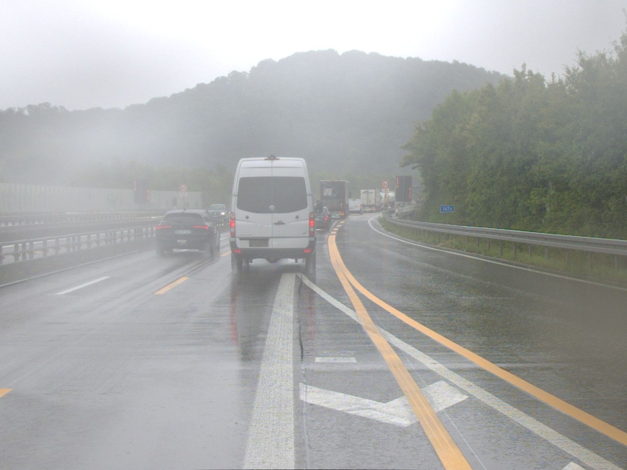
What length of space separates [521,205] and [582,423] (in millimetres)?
46838

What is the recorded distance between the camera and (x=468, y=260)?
51.3 meters

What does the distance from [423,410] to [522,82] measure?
5007cm

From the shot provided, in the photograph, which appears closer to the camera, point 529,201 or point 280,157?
point 280,157

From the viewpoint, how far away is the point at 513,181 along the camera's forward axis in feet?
198

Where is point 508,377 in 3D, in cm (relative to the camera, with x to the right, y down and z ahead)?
(173, 126, 1194)

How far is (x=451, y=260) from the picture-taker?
51.3 meters

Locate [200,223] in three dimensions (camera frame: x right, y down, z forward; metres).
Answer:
(-3.40, -0.35, 40.54)

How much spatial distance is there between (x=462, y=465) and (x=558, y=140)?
44965 mm

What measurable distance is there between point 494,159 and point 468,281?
14.6 meters

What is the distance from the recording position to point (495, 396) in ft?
35.3

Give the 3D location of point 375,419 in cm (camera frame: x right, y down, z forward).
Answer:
(45, 134, 981)

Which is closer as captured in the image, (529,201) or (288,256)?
(288,256)

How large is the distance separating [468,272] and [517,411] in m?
41.5

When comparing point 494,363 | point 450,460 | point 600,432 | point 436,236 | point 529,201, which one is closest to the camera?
point 450,460

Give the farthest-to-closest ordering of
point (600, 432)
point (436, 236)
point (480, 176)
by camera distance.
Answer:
point (480, 176) → point (436, 236) → point (600, 432)

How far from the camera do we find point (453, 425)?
373 inches

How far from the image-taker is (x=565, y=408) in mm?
10243

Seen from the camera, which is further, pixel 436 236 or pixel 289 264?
pixel 436 236

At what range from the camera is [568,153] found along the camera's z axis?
5118 centimetres

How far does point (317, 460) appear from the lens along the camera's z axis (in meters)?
7.88

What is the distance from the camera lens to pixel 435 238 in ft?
183

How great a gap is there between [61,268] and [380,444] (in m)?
22.2
